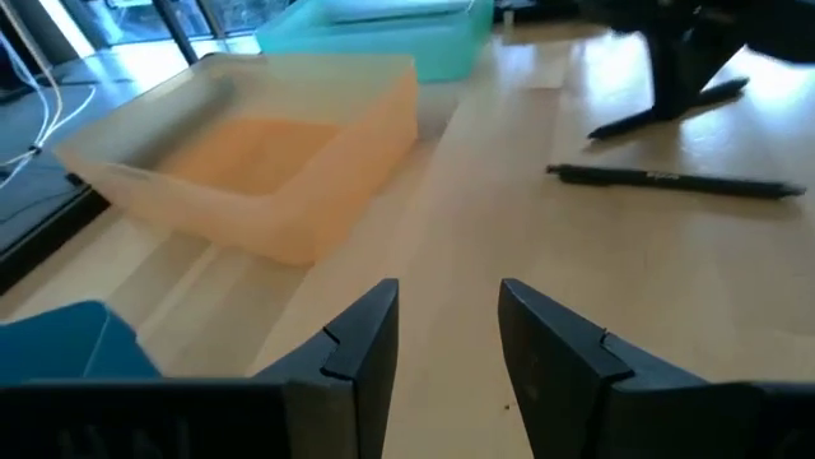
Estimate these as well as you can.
The orange bin at (247, 157) should sit in the middle of the final image. Adding canvas is not allowed, only trimming: which side, left or right?
right
If the left and right halves of the photo were swapped, would the part of the orange bin at (247, 157) end up in the right half?
yes
